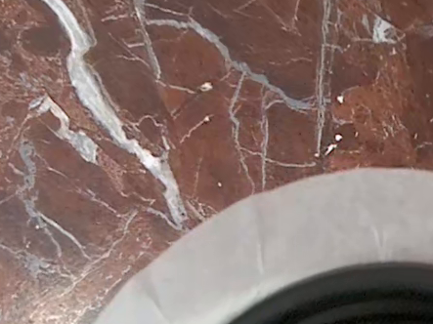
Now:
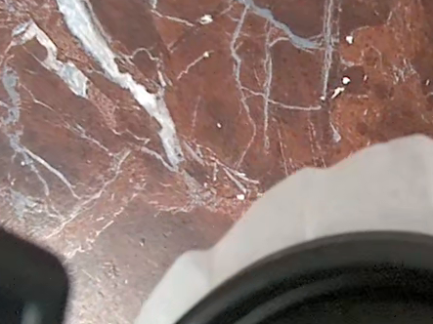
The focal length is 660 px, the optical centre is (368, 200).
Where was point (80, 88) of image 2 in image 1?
[90, 154]
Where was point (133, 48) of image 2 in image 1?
[139, 116]
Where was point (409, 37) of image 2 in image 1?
[396, 95]
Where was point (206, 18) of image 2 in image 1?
[206, 85]
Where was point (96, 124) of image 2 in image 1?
[105, 187]
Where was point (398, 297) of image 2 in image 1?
moved
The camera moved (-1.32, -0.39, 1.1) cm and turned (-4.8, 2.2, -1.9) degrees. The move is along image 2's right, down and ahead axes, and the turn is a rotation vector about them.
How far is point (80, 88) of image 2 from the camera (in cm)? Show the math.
Match in image 1: (90, 154)
Lens distortion: small, but non-square pixels can throw off triangulation
Depth ~ 26.6 cm
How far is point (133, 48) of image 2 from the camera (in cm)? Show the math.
Match in image 1: (139, 116)
Lens distortion: small, but non-square pixels can throw off triangulation
Depth ~ 26.6 cm
